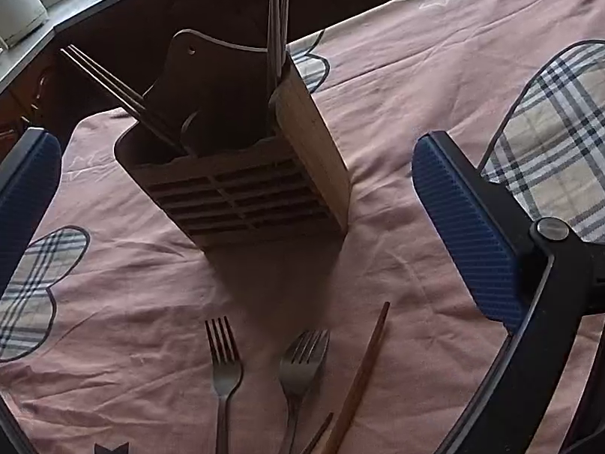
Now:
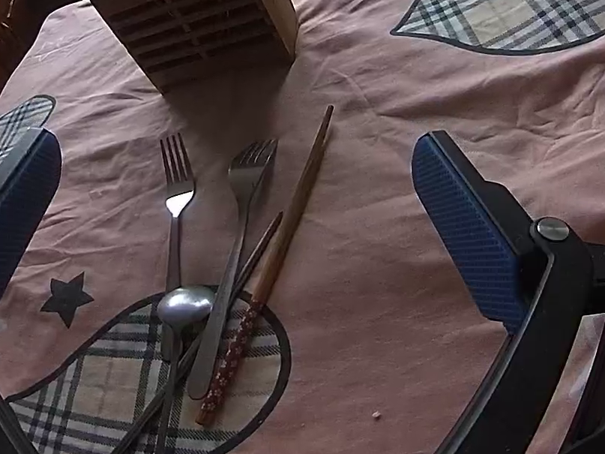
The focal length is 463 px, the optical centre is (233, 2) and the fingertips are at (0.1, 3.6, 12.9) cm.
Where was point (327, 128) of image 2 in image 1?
[383, 326]
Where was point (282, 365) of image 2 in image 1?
out of view
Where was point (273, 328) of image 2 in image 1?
out of view
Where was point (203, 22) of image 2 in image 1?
[251, 200]
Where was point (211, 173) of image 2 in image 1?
[259, 360]
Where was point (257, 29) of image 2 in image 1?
[309, 209]
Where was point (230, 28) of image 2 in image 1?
[280, 207]
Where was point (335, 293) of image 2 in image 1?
out of view
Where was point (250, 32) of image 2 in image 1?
[301, 211]
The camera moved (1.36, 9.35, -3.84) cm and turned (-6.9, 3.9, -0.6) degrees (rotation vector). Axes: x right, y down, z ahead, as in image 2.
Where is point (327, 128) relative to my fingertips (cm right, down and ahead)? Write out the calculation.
Same point in image 1: (383, 326)
Lens distortion: too large to triangulate
Estimated depth ~ 29.5 cm
Right of the camera ~ 6.2 cm
Down from the camera ~ 8.3 cm
From the fingertips = (right, down, depth) - fingertips = (6.2, 8.3, 29.5) - (0.1, 3.6, 12.9) = (6.1, 4.7, 16.6) cm
Is that point where the fingertips would close? no
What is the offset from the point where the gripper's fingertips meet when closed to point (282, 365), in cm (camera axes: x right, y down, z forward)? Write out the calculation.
Same point in image 1: out of view, so can't triangulate
Estimated depth ~ 17.3 cm
Right of the camera ~ 2.4 cm
Down from the camera ~ 17.7 cm
From the fingertips = (right, down, depth) - fingertips = (2.4, 17.7, 17.3) - (0.1, 3.6, 12.9) = (2.3, 14.1, 4.4) cm
Is that point where the fingertips would close? no
